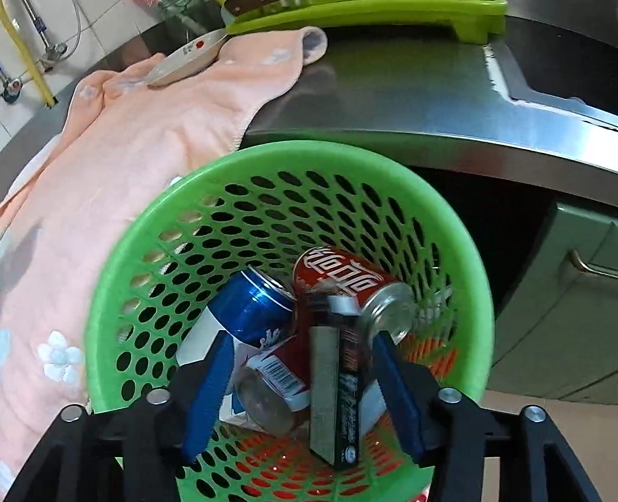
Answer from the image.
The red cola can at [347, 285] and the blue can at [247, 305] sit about 79 millimetres from each other.
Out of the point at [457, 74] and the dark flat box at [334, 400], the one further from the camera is the point at [457, 74].
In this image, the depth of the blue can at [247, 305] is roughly 235 millimetres.
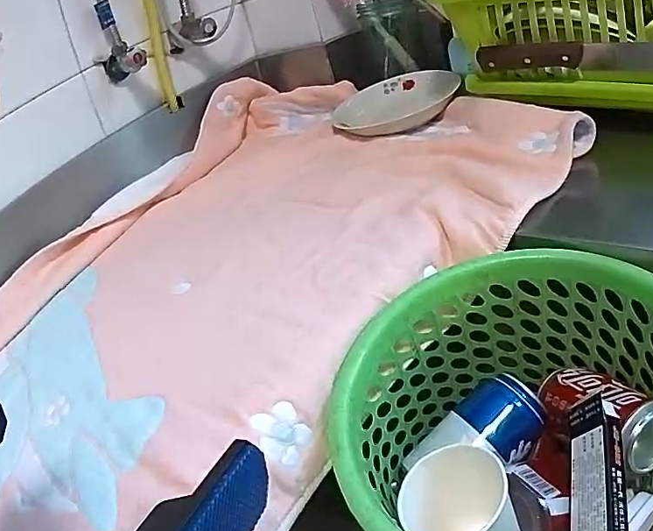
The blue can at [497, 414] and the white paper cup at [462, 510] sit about 106 millimetres from each other.
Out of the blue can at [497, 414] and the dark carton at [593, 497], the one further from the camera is the blue can.
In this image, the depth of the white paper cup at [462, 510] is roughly 278 millimetres.
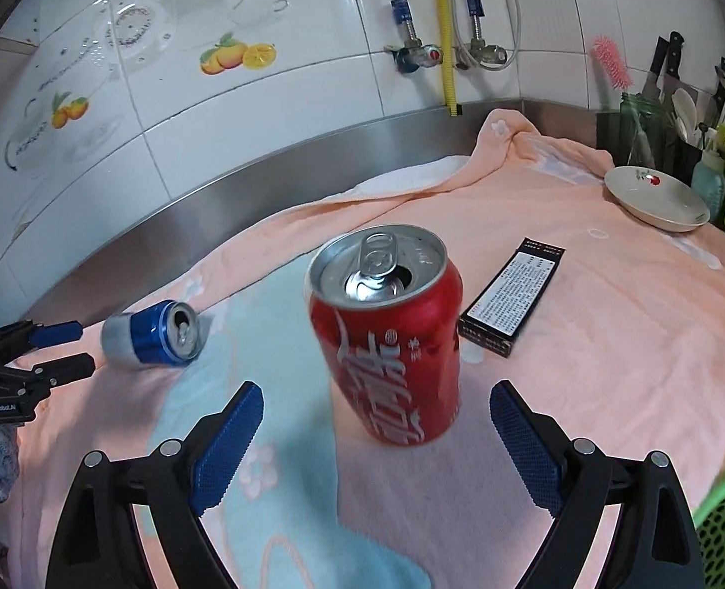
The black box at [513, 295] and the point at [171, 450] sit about 226 millimetres from each other.
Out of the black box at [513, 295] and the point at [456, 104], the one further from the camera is the point at [456, 104].
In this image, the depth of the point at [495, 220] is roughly 330 millimetres.
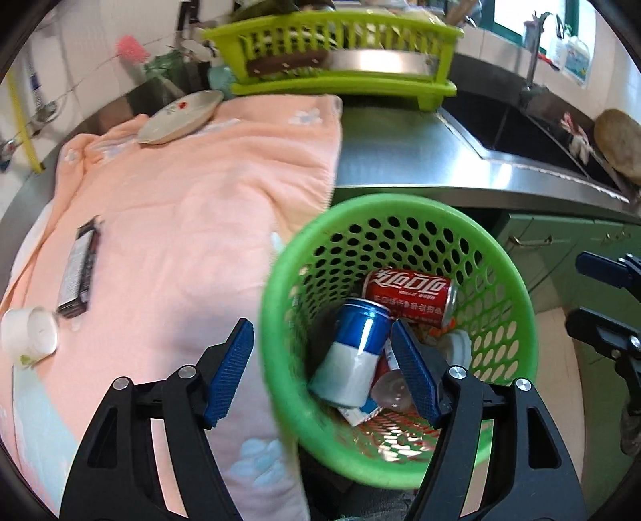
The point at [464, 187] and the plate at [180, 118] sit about 493 millimetres from each other.
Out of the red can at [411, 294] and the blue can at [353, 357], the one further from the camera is the red can.
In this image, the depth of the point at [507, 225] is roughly 295 millimetres.
